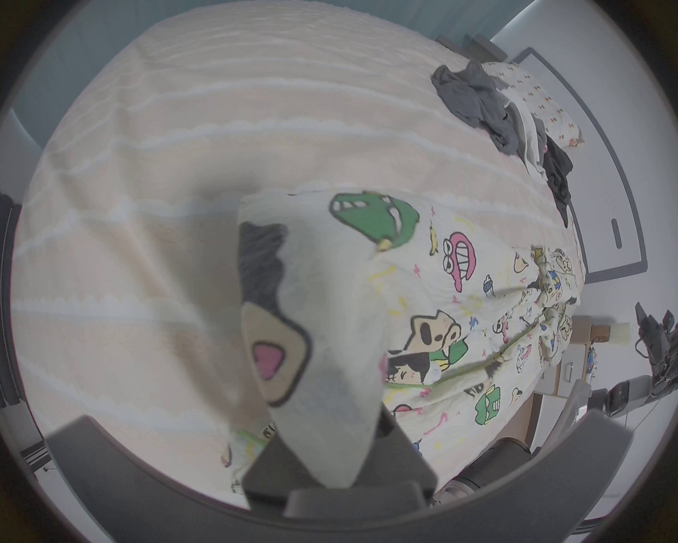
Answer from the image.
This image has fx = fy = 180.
Distance (the spot at pixel [224, 241], the spot at pixel [501, 332]) (centimeters): 26.5
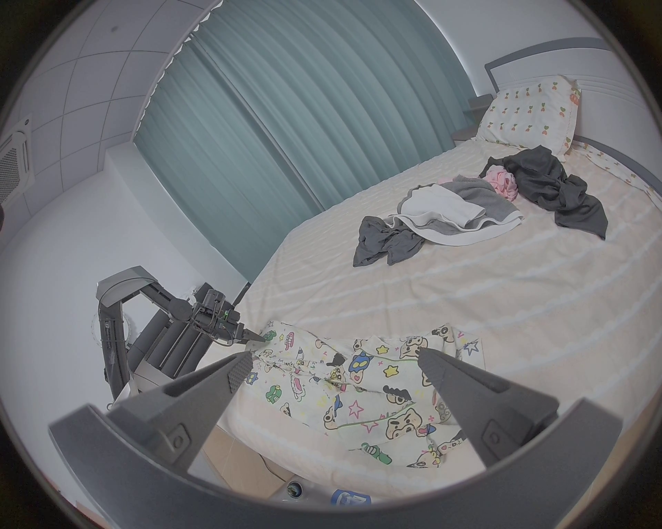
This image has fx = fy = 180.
Distance (the spot at pixel [275, 180], the spot at pixel [258, 134]) (centimeters): 45.5
